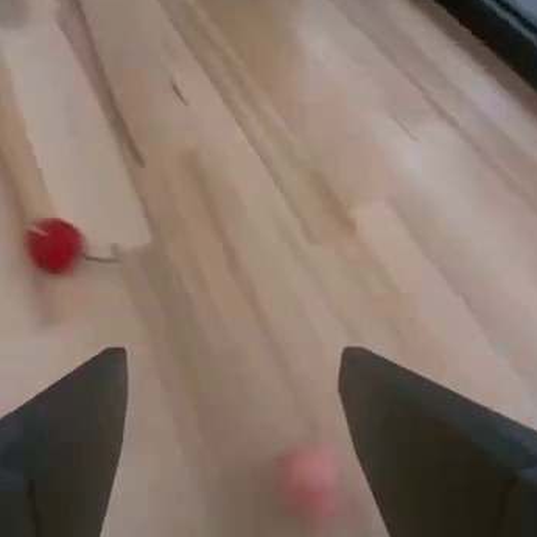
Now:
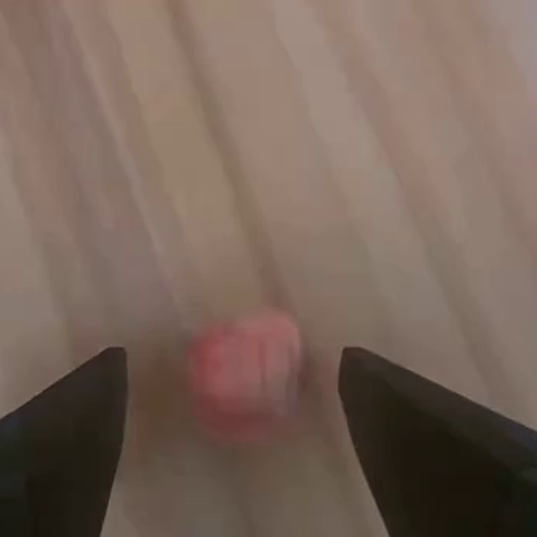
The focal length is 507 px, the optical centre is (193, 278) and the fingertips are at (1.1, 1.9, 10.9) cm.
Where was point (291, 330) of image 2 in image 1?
[331, 458]
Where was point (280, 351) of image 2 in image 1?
[326, 468]
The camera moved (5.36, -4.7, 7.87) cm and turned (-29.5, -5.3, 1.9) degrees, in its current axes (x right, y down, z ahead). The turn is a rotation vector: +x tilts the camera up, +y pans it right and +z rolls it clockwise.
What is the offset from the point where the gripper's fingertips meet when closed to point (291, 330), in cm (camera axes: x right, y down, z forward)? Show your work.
Same point in image 1: (331, 458)
Lens distortion: small
Corrected for the turn = (331, 458) rotated by (29.5, 5.3, -1.9) degrees = (378, 185)
Parallax in y = 185 - 330 = -145 px
Pixels from centre = 185 - 278 = -93 px
Depth = (focal length * move down - pixels from centre * move ahead) / parallax = (507 * (-4.7) - (-93) * 7.87) / (-145) = (-2382.9 - (-731.91)) / (-145) = -1650.99 / (-145) = 11.4 cm
Right of the camera = (x - centre x) * depth / focal length = (291 - 193) * 11.4 / 507 = 2.2 cm
Down from the camera = (y - centre y) * depth / focal length = (330 - 278) * 11.4 / 507 = 1.2 cm
From the fingertips = (right, down, depth) - fingertips = (2.2, 1.2, 11.4) - (1.1, 1.9, 10.9) = (1.1, -0.7, 0.5) cm
Between the fingers? maybe
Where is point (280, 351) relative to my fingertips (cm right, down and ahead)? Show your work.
Same point in image 1: (326, 468)
Lens distortion: small
Corrected for the turn = (326, 468) rotated by (29.5, 5.3, -1.9) degrees = (372, 194)
Parallax in y = 194 - 351 = -157 px
Pixels from centre = 194 - 278 = -84 px
Depth = (focal length * move down - pixels from centre * move ahead) / parallax = (507 * (-4.7) - (-84) * 7.87) / (-157) = (-2382.9 - (-661.08)) / (-157) = -1721.82 / (-157) = 11.0 cm
Right of the camera = (x - centre x) * depth / focal length = (280 - 193) * 11.0 / 507 = 1.9 cm
Down from the camera = (y - centre y) * depth / focal length = (351 - 278) * 11.0 / 507 = 1.6 cm
From the fingertips = (right, down, depth) - fingertips = (1.9, 1.6, 11.0) - (1.1, 1.9, 10.9) = (0.8, -0.3, 0.1) cm
Between the fingers? yes
